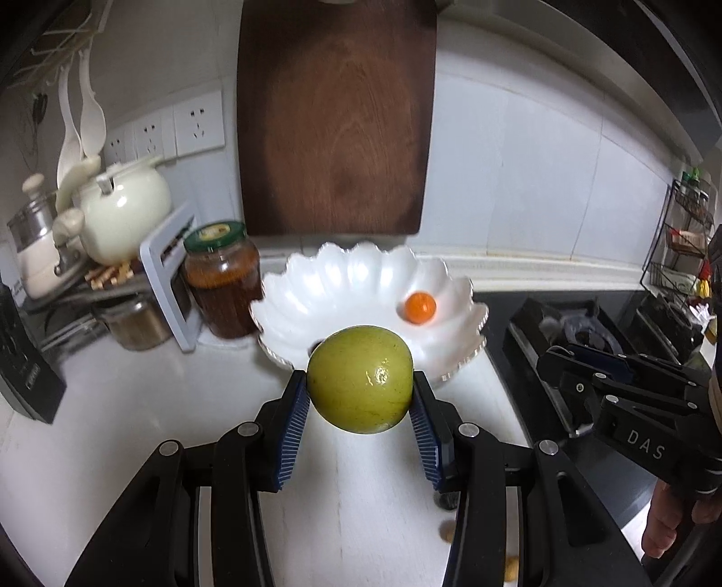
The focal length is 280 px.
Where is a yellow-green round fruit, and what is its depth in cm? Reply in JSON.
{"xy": [359, 379], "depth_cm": 9.9}
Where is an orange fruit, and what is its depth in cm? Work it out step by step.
Location: (419, 308)
Edges: (420, 291), (420, 324)
Apparent size = 324 - 291 = 33 px
True size ~ 4.4 cm
Depth = focal length * true size / apparent size = 280 * 4.4 / 33 = 37.3 cm
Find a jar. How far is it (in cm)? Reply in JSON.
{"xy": [221, 266], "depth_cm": 29.1}
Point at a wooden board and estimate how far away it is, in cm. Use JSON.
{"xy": [334, 98], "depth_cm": 28.6}
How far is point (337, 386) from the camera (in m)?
0.100
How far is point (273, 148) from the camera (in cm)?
32.0
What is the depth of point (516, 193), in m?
0.409
